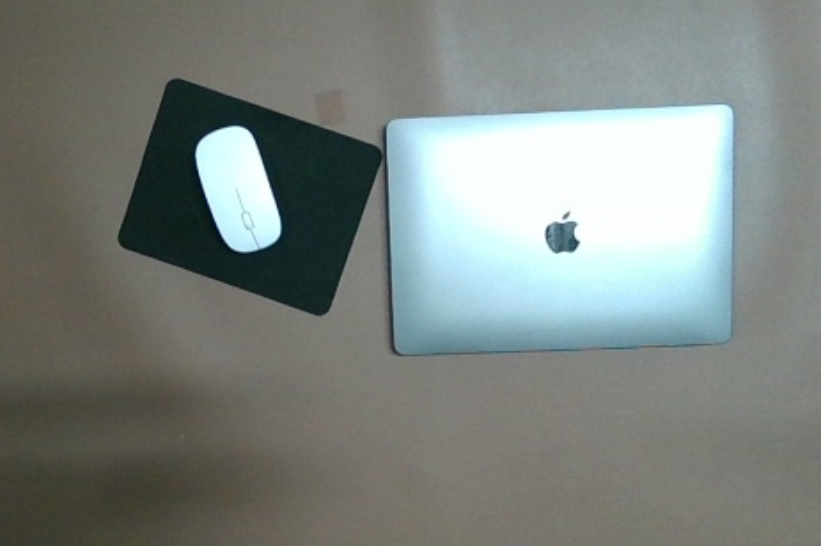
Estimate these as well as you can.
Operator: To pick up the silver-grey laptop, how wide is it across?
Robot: Approx. 209 mm
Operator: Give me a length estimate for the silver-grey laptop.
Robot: Approx. 300 mm
